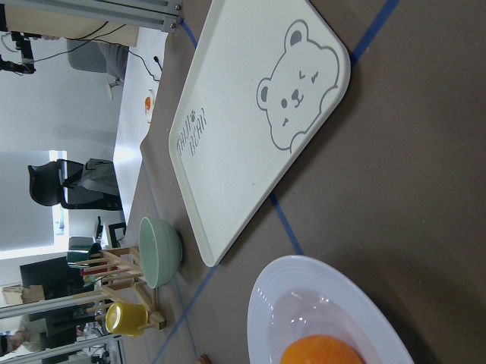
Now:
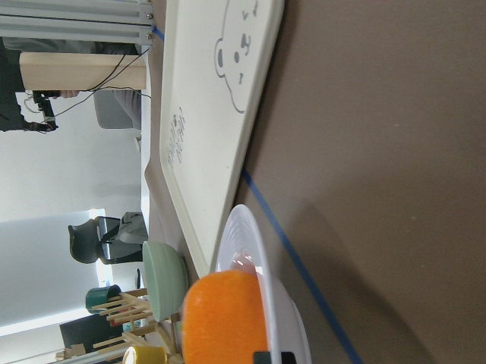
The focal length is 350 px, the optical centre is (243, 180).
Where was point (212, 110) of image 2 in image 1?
[244, 130]
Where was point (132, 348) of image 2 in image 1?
[116, 304]
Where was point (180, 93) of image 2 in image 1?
[204, 95]
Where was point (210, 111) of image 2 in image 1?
[241, 129]
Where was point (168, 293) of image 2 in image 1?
[167, 266]
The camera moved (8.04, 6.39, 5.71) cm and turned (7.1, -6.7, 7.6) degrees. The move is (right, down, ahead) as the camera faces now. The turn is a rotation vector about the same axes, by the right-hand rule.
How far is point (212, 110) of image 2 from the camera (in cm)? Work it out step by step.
Match in image 1: (244, 130)
Lens distortion: small
Corrected for the turn = (244, 130) rotated by (-7.1, 6.7, -7.6) degrees = (281, 171)
Disparity in x = 281 − 212 = 69 px
Pixels from centre = 281 − 243 = 38 px
Depth = (focal length × move right − pixels from centre × move ahead) / disparity = (350 × 8.04 − 38 × 5.71) / 69 = (2814 − 216.98) / 69 = 2597.02 / 69 = 37.6 cm
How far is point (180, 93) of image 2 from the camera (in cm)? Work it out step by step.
Match in image 1: (204, 95)
Lens distortion: small
Corrected for the turn = (204, 95) rotated by (-7.1, 6.7, -7.6) degrees = (238, 143)
Disparity in x = 238 − 180 = 58 px
Pixels from centre = 238 − 243 = -5 px
Depth = (focal length × move right − pixels from centre × move ahead) / disparity = (350 × 8.04 − (-5) × 5.71) / 58 = (2814 − (-28.55)) / 58 = 2842.55 / 58 = 49.0 cm
